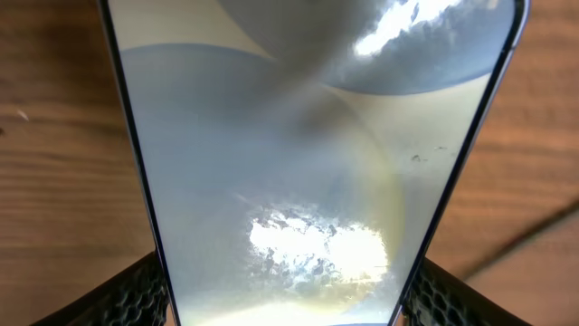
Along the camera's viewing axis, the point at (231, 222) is 7.5 centimetres out.
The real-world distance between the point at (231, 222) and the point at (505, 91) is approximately 9.6 centimetres.
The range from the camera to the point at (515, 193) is 13.0 centimetres.
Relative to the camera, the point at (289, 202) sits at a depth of 7.2 centimetres.
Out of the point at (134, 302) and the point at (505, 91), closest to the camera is the point at (134, 302).
